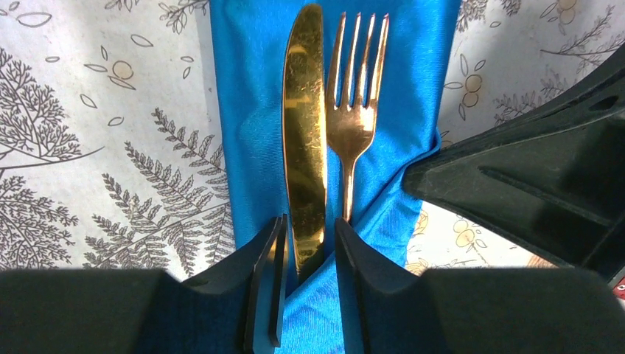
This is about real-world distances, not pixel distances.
Measured point to point, the spot at pixel (419,229) and the spot at pixel (419,226) are 0.2 cm apart.
The z-distance from the camera to the spot at pixel (242,335) is 6.0 cm.
In the real scene, the spot at pixel (178,96) and the spot at pixel (242,335) are separated by 10.9 cm, point to point.
In this photo, of the spot at pixel (326,113) and the spot at pixel (419,229), the one closer to the camera is the spot at pixel (326,113).
